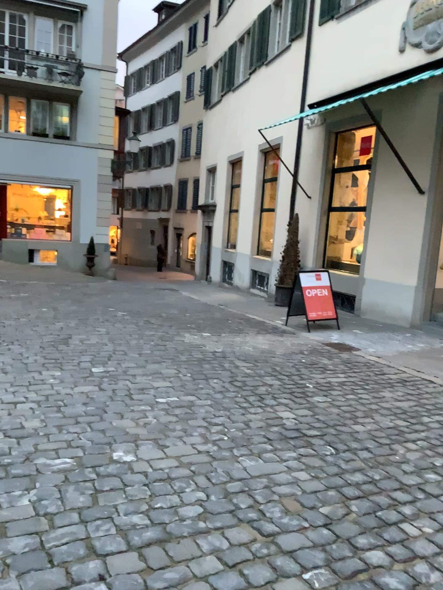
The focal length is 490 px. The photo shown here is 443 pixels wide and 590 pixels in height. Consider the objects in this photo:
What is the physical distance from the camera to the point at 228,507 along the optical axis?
2.36 metres

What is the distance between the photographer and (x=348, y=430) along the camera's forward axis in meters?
3.51

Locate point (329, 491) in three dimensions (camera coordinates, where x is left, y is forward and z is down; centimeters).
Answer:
(-58, 260, 108)

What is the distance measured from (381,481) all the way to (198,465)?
1.03 metres

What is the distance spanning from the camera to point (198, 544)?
2047mm

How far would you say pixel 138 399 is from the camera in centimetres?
379

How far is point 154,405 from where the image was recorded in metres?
3.68

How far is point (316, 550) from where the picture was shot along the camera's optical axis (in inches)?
82.1

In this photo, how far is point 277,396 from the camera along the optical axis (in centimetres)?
418

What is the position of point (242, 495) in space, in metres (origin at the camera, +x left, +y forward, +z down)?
(-0.11, 2.48, 1.05)

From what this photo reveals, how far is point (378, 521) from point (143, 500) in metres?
1.14

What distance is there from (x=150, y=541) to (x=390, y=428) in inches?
88.3

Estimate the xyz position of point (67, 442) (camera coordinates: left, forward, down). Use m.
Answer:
(0.90, 2.87, 0.91)

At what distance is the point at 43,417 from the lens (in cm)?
322

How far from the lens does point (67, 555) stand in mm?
1891
